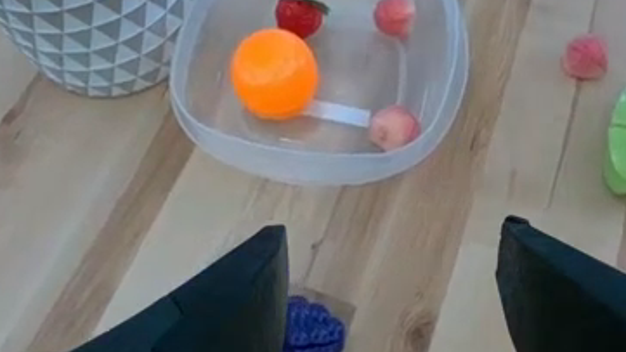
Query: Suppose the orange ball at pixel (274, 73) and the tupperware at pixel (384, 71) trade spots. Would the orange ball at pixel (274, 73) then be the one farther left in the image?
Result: no
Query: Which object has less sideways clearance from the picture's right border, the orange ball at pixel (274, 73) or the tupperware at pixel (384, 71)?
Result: the tupperware
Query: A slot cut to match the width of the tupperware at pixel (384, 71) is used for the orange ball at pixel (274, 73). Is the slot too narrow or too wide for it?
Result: too wide
